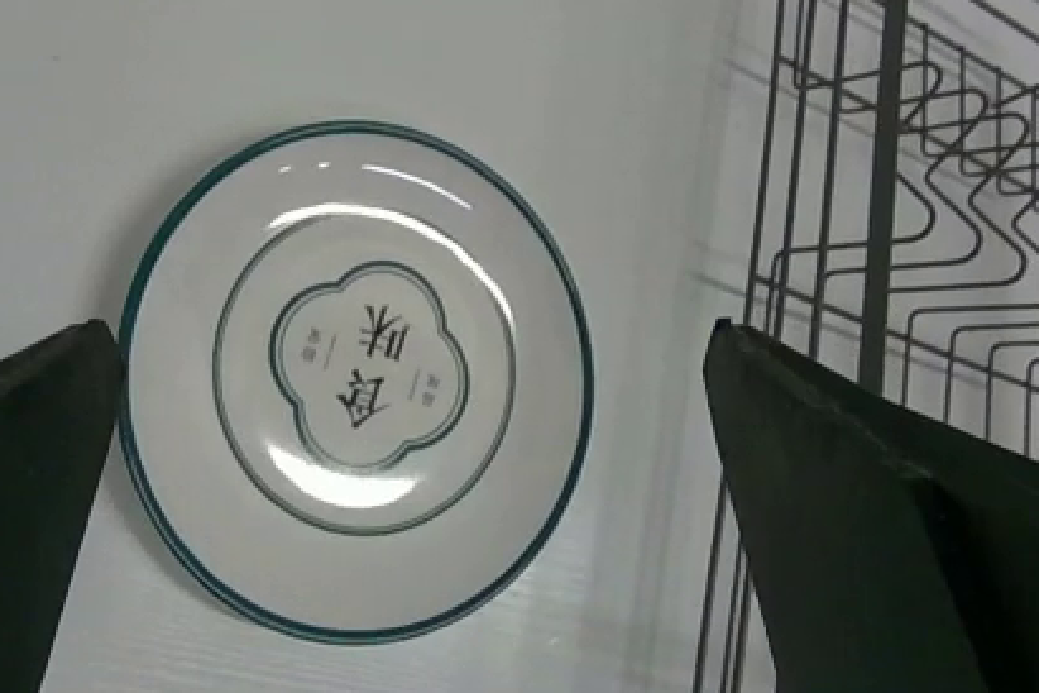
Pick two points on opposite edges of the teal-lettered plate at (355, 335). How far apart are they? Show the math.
Real size ≈ 18.1 cm
Edge pixels: (356, 122), (356, 641)
Apparent size = 641 - 122 = 519 px
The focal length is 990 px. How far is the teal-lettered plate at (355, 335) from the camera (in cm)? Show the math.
Distance from the camera = focal length × real size / apparent size = 990 × 18.1 / 519 = 34.5 cm
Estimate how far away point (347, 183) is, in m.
0.369
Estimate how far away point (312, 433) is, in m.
0.346
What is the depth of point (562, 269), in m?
0.397
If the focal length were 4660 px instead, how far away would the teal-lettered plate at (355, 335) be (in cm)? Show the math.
Distance from the camera = focal length × real size / apparent size = 4660 × 18.1 / 519 = 162.5 cm
